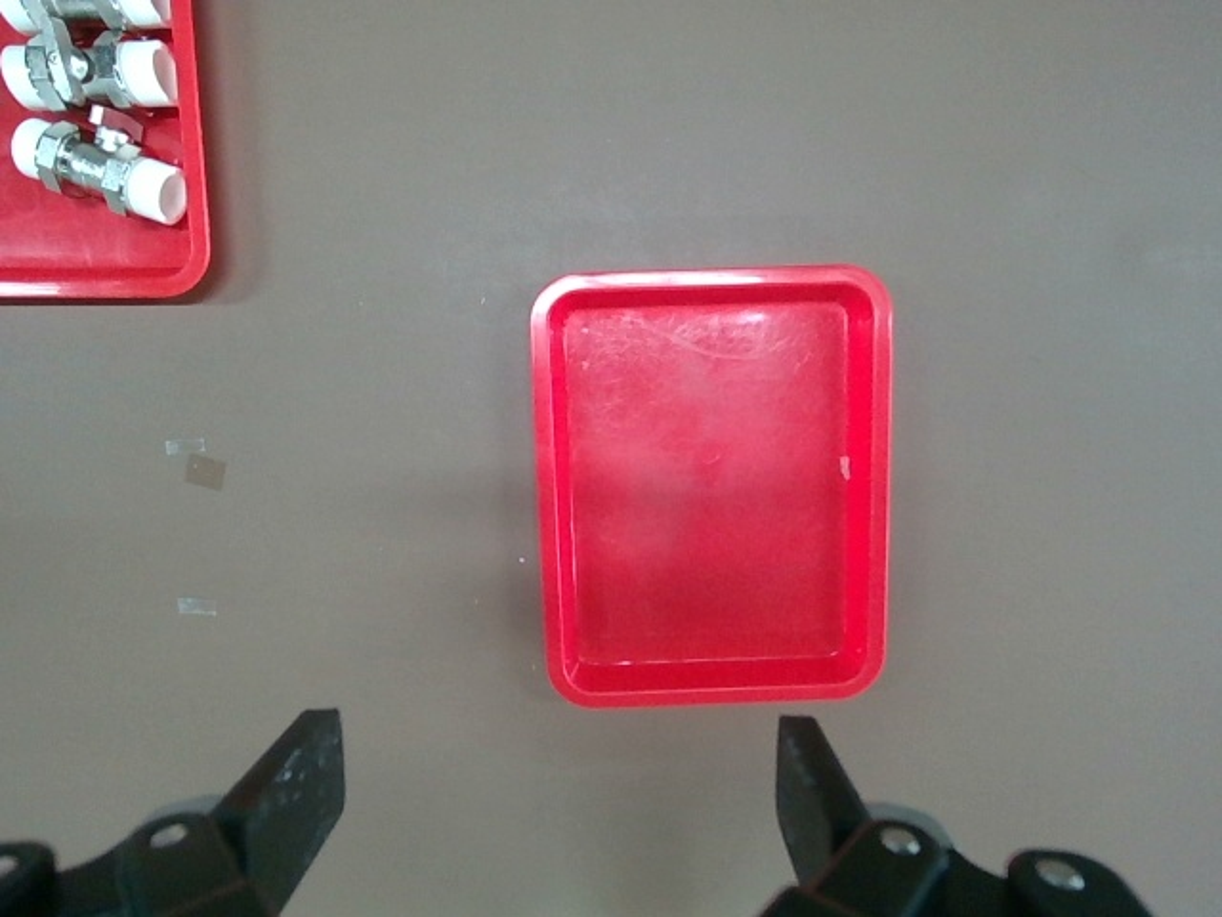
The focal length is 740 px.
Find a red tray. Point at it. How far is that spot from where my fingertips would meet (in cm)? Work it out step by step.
Where the fingertips would meet: at (566, 730), depth ≈ 16.4 cm
Red tray: at (715, 402), depth ≈ 57.8 cm
Forward = object depth − fingertip depth = 57.8 − 16.4 = 41.4 cm
Right of the fingertips ≈ 8.8 cm
Down from the fingertips ≈ -10.6 cm
Total distance = √(forward² + right² + down²) = √(41.4² + 8.8² + (-10.6)²) = 43.6 cm
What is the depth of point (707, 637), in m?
0.606
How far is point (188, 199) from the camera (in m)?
0.530
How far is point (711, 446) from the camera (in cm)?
58.3
